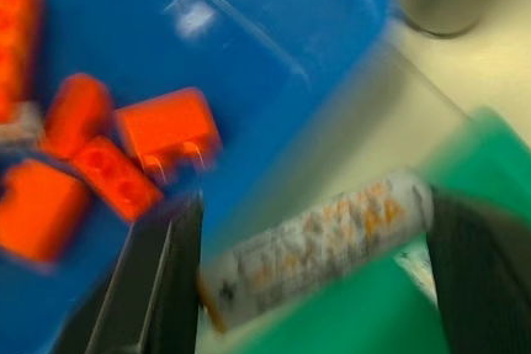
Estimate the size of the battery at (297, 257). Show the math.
Real size ≈ 4.8 cm
Edges: (205, 303), (430, 192)
Size in the image = √((430 − 205)² + (303 − 192)²) = 251 px
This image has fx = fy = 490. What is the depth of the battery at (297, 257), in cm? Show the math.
Depth = focal length × real size ÷ size in the image = 490 × 4.8 ÷ 251 = 9.4 cm
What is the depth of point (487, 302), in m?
0.072
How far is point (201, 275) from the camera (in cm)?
9.1
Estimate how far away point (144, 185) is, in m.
0.178
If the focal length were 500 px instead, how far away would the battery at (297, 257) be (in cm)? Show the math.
Depth = focal length × real size ÷ size in the image = 500 × 4.8 ÷ 251 = 9.6 cm
